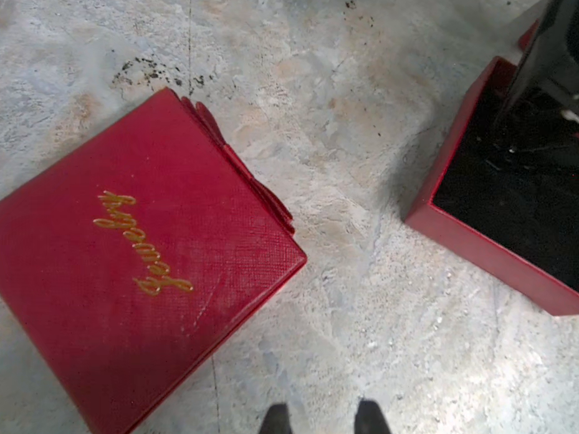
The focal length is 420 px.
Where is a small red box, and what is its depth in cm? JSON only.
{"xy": [132, 254], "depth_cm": 14.6}
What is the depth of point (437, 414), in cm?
17.9
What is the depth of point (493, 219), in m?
0.205
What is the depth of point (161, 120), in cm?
16.0
